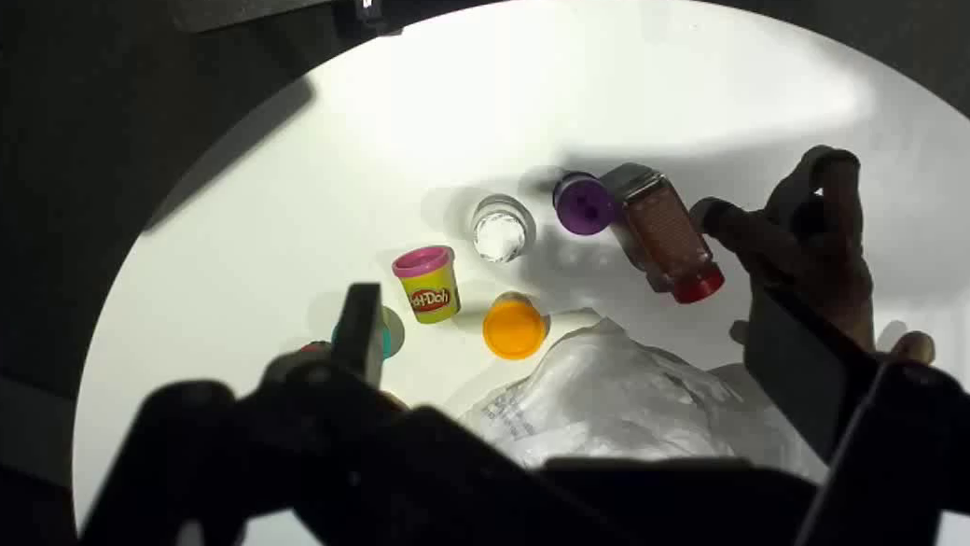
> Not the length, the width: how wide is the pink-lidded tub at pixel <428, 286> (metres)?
0.046
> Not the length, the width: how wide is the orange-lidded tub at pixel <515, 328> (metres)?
0.052
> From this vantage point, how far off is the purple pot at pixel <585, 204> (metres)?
0.538
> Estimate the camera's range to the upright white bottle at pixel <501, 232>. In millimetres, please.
578
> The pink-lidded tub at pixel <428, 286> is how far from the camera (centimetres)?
57.8
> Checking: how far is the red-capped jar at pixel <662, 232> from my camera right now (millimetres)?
546
